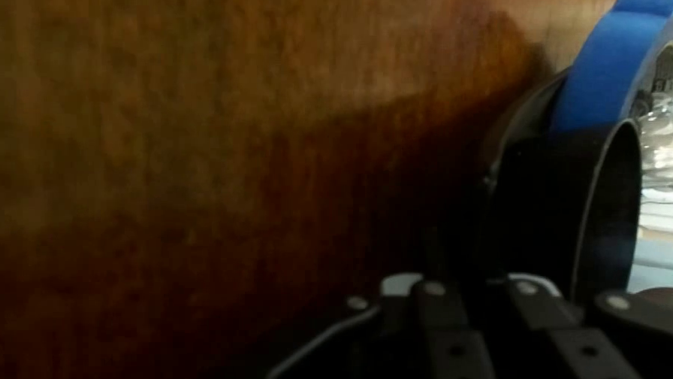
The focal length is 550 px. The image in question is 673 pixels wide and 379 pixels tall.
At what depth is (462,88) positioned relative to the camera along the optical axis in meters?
0.202

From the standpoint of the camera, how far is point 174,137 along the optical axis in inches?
4.28

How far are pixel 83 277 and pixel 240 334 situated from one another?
4.4cm

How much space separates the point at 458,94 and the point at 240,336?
0.119 m

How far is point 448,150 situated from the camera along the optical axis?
0.201m

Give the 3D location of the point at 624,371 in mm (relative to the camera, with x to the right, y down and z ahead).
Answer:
(48, 30, 90)

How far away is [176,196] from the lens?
0.111 metres

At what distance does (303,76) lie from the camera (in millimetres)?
135

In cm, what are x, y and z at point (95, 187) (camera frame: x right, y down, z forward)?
(-4.2, 0.0, 9.7)

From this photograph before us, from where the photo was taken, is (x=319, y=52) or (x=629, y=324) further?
(x=319, y=52)

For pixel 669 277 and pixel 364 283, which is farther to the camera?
pixel 669 277

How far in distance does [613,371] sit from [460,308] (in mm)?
34

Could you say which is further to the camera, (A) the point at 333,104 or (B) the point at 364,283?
(B) the point at 364,283

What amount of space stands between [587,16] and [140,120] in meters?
0.288

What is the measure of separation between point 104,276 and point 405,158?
0.340 ft

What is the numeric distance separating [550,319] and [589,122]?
113 millimetres

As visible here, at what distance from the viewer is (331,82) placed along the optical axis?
14.3cm

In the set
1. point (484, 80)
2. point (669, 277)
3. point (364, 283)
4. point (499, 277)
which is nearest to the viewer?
point (499, 277)

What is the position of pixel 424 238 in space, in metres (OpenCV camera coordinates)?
(0.026, 0.014, 0.159)

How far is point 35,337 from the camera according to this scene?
0.093 meters

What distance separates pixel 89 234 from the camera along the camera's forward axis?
98 millimetres

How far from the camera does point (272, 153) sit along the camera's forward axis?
0.131 meters

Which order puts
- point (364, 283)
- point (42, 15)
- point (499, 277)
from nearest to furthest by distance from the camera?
point (42, 15)
point (499, 277)
point (364, 283)
